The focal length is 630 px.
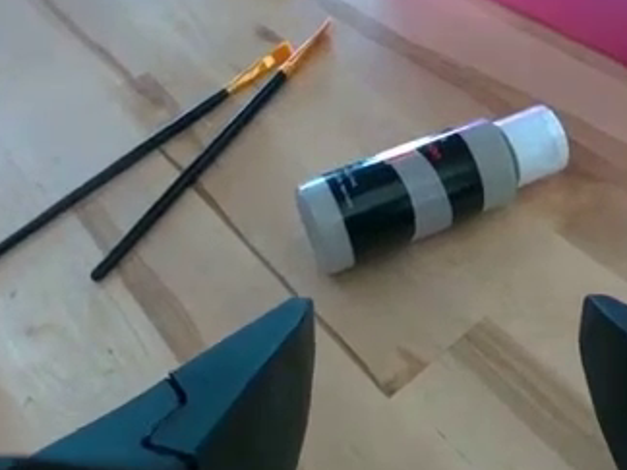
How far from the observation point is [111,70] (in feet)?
1.11

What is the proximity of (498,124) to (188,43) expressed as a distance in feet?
0.62

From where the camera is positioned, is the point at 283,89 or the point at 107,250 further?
the point at 283,89

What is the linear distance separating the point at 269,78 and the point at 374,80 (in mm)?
52

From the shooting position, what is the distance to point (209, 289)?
23.9cm

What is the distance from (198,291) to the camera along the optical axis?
0.24m

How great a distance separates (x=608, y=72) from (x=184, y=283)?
207 mm

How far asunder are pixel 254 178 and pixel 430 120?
0.08 m

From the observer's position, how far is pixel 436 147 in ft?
0.73

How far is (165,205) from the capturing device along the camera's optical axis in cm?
26.8

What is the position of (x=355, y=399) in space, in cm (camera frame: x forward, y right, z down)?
(20.0, 1.4, 5.2)

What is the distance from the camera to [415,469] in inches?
7.18

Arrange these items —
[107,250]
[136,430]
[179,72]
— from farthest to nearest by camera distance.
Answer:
[179,72] → [107,250] → [136,430]

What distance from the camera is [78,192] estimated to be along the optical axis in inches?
11.10

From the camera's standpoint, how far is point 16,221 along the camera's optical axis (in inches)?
11.06

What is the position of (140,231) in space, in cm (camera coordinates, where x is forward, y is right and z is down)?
(26.1, -6.7, -0.2)

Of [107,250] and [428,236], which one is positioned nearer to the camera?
[428,236]

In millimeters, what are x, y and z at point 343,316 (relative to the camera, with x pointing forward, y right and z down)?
(220, 11, 28)

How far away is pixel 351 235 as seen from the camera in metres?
0.21

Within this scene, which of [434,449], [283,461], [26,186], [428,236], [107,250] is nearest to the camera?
[283,461]

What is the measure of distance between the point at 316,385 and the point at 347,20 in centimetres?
20.9

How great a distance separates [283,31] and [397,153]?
0.15 m
